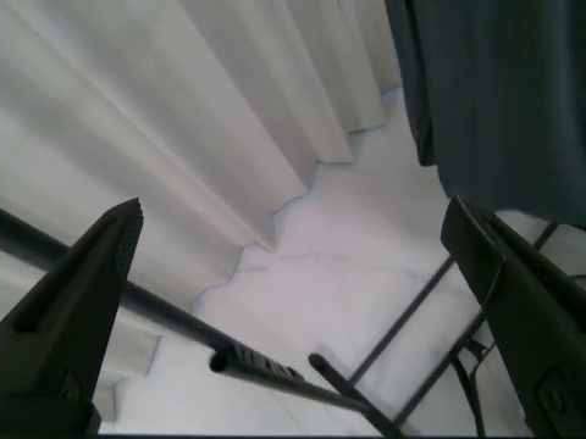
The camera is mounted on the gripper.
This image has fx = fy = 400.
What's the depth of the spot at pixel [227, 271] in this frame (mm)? It's 1320 mm away.
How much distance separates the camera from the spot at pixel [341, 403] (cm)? It's about 79.2 cm away.
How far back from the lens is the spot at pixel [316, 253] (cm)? That's 127.6 cm.
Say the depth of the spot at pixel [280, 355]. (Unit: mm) It's 1160 mm away.
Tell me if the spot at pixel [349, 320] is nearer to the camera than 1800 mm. Yes
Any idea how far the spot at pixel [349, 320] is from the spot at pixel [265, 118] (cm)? The distance is about 61.5 cm.
